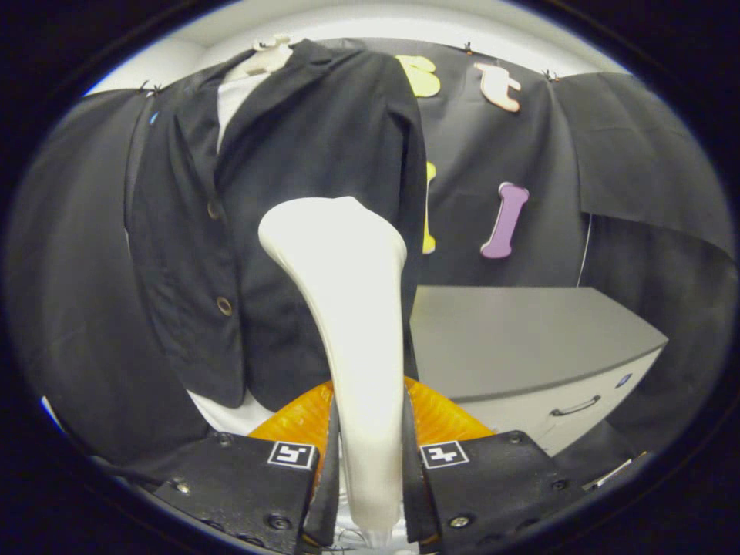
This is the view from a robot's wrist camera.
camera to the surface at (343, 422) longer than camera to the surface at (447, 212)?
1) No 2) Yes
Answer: 1) No
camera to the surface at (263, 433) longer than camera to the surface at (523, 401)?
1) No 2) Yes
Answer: 1) No
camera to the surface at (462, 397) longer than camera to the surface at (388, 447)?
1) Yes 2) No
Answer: 1) Yes
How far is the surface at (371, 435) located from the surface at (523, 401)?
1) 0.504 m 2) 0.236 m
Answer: 2) 0.236 m
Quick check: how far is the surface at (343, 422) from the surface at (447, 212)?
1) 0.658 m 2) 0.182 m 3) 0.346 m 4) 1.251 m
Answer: 1) 0.658 m
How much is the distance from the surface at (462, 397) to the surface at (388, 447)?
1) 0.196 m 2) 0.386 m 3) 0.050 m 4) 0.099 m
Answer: 1) 0.196 m
